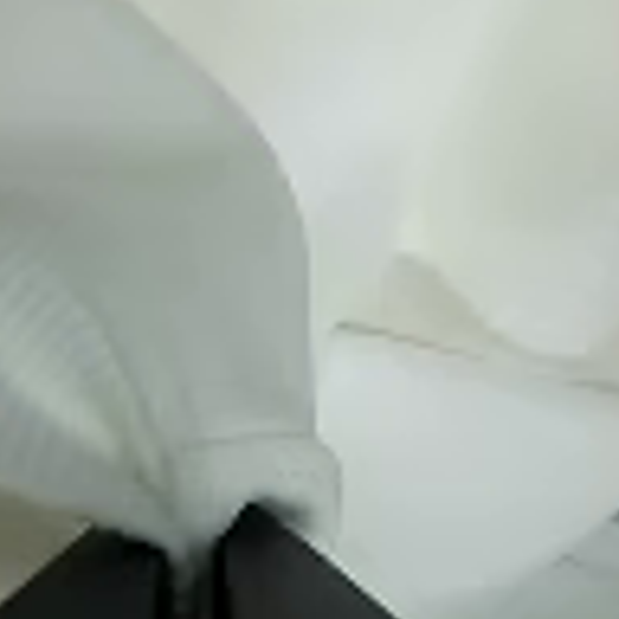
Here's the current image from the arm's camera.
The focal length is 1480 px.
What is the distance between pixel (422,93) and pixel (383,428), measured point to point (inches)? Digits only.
3
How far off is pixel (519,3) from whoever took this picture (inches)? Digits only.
12
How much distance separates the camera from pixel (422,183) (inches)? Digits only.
13
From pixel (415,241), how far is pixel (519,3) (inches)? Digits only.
2
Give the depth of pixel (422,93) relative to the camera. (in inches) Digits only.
12
